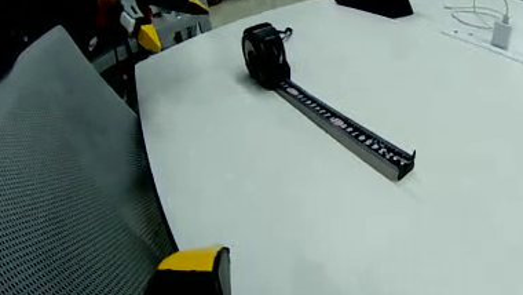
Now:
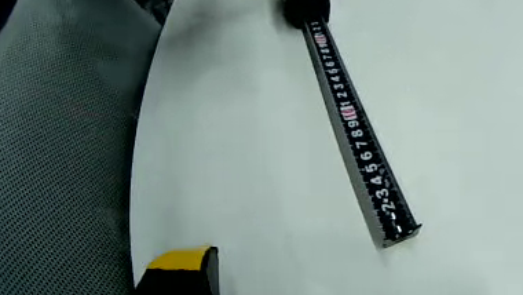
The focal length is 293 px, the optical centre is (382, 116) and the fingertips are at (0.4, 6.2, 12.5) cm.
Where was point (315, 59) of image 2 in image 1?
[295, 104]
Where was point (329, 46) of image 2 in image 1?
[301, 92]
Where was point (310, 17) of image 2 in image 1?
[278, 80]
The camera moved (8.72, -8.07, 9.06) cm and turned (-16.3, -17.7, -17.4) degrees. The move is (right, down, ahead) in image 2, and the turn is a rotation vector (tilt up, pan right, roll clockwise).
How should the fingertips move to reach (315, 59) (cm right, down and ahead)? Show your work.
Same point in image 1: (295, 104)
Lens distortion: small
Corrected for the turn = (295, 104) rotated by (16.3, 17.7, 17.4) degrees = (405, 7)
Disparity in x = 405 − 315 = 90 px
Pixels from centre = 405 − 382 = 23 px
Depth = (focal length × move right − pixels from centre × move ahead) / disparity = (293 × 8.72 − 23 × 9.06) / 90 = (2554.96 − 208.38) / 90 = 2346.58 / 90 = 26.1 cm
Right of the camera ≈ -6.1 cm
Down from the camera ≈ -5.1 cm
From the fingertips = (right, down, depth) − fingertips = (-6.1, -5.1, 26.1) − (0.4, 6.2, 12.5) = (-6.5, -11.3, 13.6) cm
Between the fingers? no
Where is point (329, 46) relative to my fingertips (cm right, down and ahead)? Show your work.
Same point in image 1: (301, 92)
Lens distortion: small
Corrected for the turn = (301, 92) rotated by (16.3, 17.7, 17.4) degrees = (415, -4)
Disparity in x = 415 − 329 = 86 px
Pixels from centre = 415 − 382 = 33 px
Depth = (focal length × move right − pixels from centre × move ahead) / disparity = (293 × 8.72 − 33 × 9.06) / 86 = (2554.96 − 298.98) / 86 = 2255.98 / 86 = 26.2 cm
Right of the camera ≈ -4.9 cm
Down from the camera ≈ -6.4 cm
From the fingertips = (right, down, depth) − fingertips = (-4.9, -6.4, 26.2) − (0.4, 6.2, 12.5) = (-5.3, -12.6, 13.7) cm
Between the fingers? no
